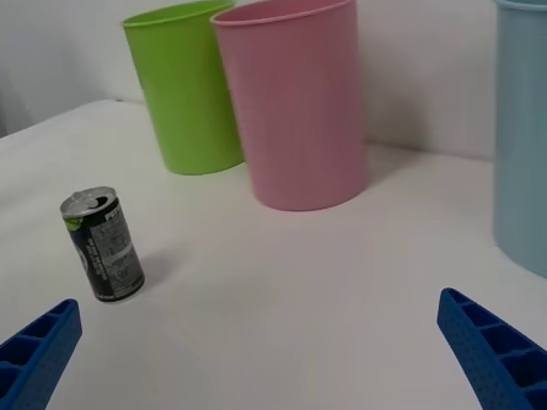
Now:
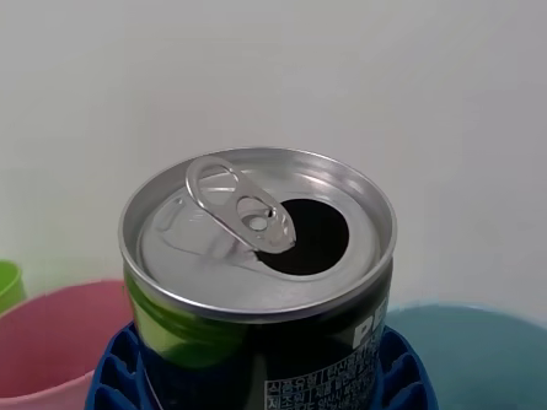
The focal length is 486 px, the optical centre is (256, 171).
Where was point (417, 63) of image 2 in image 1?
out of view
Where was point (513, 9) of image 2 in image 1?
out of view
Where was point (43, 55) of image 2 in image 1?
out of view
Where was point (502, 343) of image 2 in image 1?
out of view
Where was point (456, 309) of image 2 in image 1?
out of view
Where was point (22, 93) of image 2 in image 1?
out of view
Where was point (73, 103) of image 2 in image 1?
out of view
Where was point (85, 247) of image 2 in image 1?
out of view
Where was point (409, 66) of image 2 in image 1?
out of view
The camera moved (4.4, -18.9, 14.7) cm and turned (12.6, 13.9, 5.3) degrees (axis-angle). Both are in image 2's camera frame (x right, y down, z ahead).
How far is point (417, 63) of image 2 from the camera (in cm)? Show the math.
Match in image 1: out of view, so can't triangulate
Estimated depth: about 35.8 cm
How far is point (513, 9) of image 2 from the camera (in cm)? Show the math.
Match in image 1: out of view, so can't triangulate
Estimated depth: about 32.6 cm
